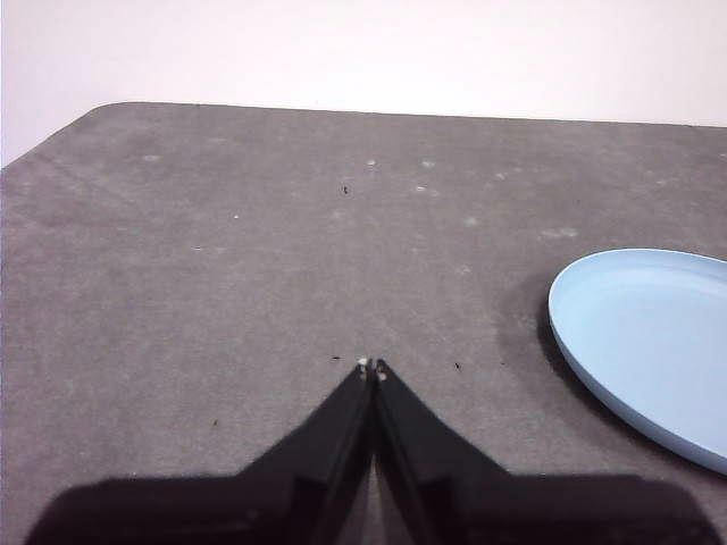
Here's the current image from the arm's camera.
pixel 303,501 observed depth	0.06 m
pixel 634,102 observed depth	0.75 m
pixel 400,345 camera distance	0.32 m
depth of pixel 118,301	0.34 m
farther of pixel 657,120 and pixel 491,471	pixel 657,120
